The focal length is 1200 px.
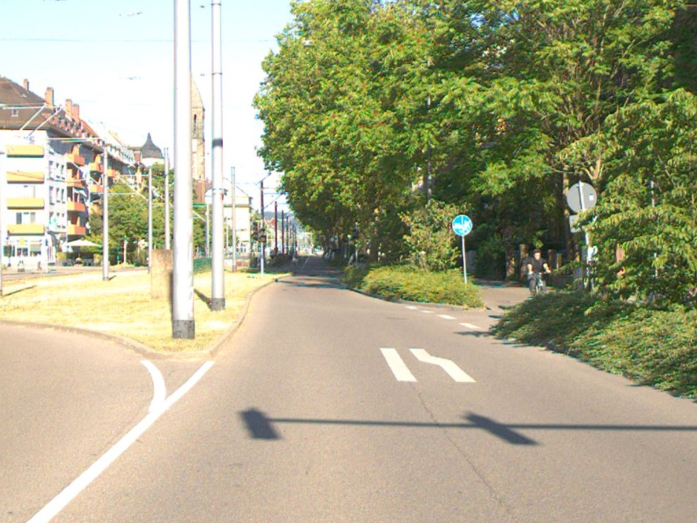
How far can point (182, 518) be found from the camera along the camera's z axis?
7085 millimetres

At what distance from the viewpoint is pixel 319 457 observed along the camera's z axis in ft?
31.2

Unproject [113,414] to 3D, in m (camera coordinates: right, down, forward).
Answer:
(-2.29, 1.42, 11.72)

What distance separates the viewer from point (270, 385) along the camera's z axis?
14.3 meters

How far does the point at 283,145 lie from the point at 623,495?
69287 millimetres

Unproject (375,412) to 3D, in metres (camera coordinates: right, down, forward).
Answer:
(0.28, 1.45, 12.11)

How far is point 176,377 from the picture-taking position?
14924 mm

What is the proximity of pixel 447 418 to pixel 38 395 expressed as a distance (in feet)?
15.7

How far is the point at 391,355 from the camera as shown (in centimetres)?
1853

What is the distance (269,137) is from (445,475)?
2667 inches

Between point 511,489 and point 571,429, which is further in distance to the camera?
point 571,429

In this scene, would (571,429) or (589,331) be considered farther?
(589,331)

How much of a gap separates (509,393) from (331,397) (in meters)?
2.18

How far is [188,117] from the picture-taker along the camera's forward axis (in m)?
20.1

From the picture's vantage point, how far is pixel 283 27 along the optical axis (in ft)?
251

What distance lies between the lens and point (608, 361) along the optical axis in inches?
665

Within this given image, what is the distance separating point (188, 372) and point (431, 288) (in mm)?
22145

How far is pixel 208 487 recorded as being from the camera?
806cm

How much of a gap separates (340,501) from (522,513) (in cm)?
116

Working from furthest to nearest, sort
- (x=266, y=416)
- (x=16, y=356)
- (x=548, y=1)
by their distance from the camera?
(x=548, y=1)
(x=16, y=356)
(x=266, y=416)

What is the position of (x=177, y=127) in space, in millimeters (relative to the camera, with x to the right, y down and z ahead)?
(-2874, -2136, 20109)

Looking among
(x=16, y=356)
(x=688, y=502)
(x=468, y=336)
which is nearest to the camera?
(x=688, y=502)
